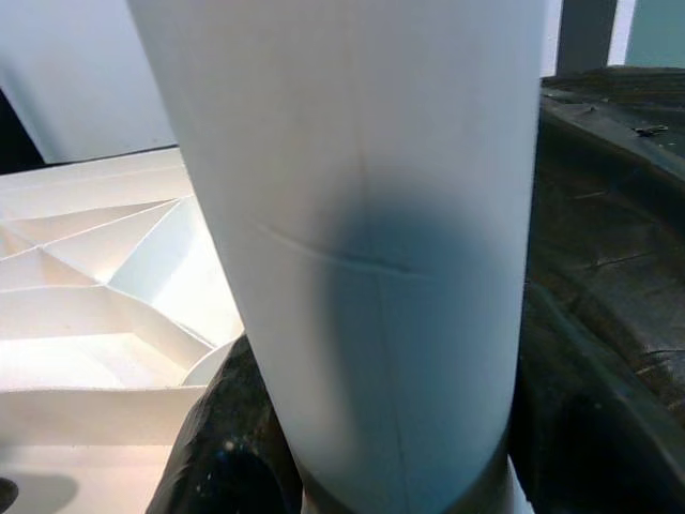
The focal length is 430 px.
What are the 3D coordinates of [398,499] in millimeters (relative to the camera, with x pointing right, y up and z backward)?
(8, -33, -58)

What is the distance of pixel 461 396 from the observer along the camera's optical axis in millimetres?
54

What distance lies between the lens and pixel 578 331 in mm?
65

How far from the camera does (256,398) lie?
0.201 ft

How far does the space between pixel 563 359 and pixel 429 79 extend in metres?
0.04

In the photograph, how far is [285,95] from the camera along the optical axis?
0.167 feet

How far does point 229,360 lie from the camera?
68 mm

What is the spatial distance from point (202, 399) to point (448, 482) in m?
0.04

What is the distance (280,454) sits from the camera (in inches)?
2.38

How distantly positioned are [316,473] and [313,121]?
0.158ft

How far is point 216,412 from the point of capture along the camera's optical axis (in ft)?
0.19

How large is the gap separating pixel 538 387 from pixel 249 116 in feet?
0.17

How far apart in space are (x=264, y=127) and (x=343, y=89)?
1.1 cm

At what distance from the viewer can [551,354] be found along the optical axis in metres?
0.06

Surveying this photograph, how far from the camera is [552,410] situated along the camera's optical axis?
0.06 metres

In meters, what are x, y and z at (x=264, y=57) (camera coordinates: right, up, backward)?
(-0.009, 0.022, -0.049)

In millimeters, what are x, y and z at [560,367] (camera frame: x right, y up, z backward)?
(30, -16, -59)
